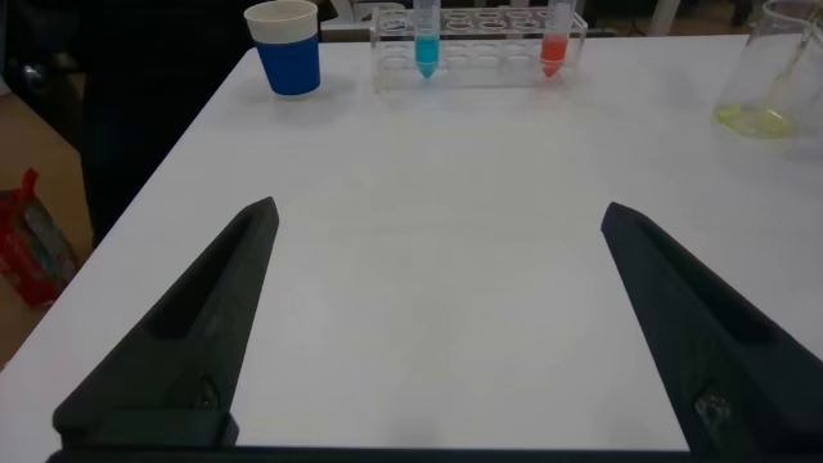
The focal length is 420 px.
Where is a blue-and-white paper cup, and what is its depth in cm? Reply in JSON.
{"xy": [278, 36], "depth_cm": 42.7}
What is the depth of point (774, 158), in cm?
38.2
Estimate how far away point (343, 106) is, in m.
0.473
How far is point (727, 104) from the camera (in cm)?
41.7
